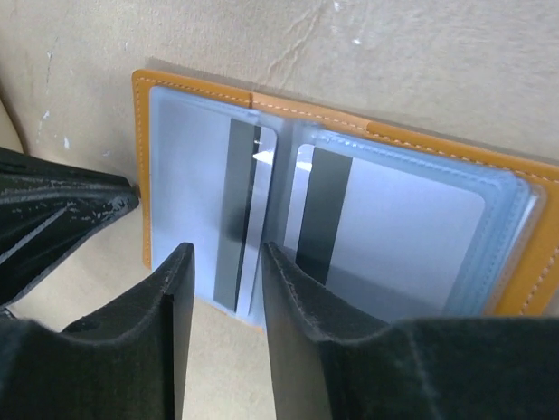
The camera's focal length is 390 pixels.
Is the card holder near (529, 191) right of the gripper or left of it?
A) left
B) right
B
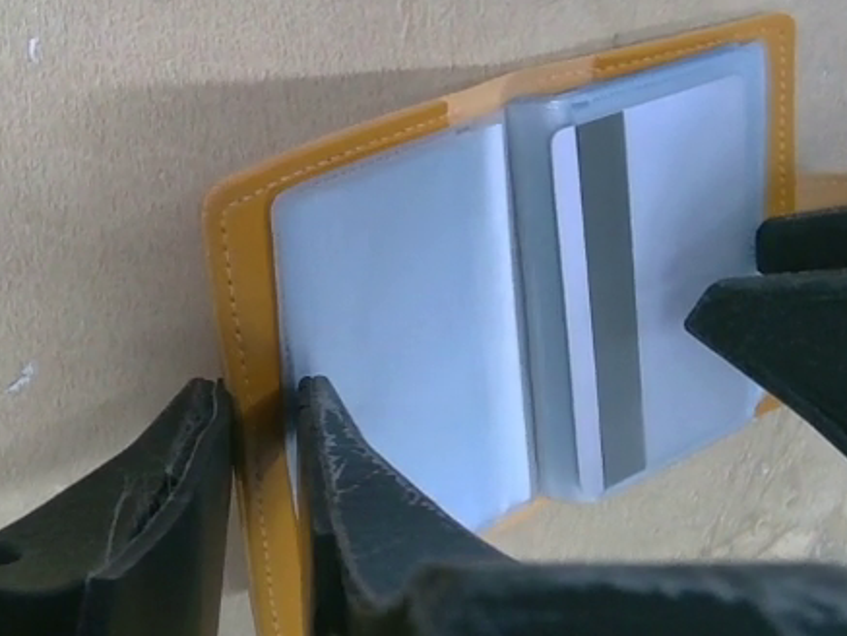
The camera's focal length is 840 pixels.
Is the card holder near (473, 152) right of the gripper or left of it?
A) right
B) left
A
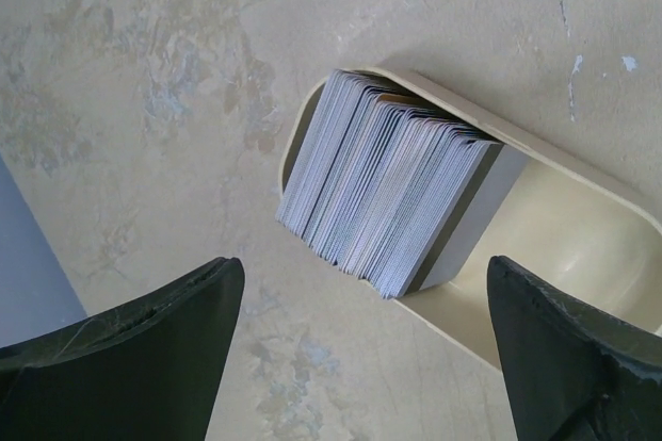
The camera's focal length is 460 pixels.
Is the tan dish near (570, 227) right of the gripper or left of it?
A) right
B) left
A
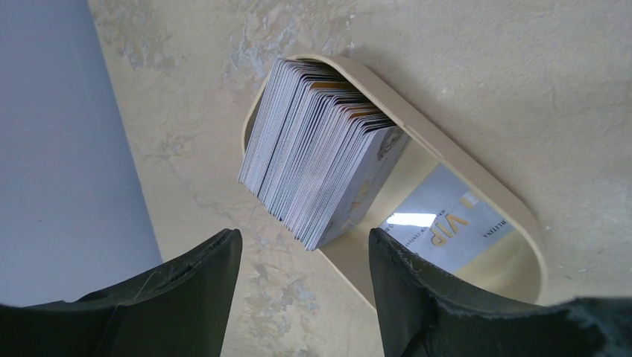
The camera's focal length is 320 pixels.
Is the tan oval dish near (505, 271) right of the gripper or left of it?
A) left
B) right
B
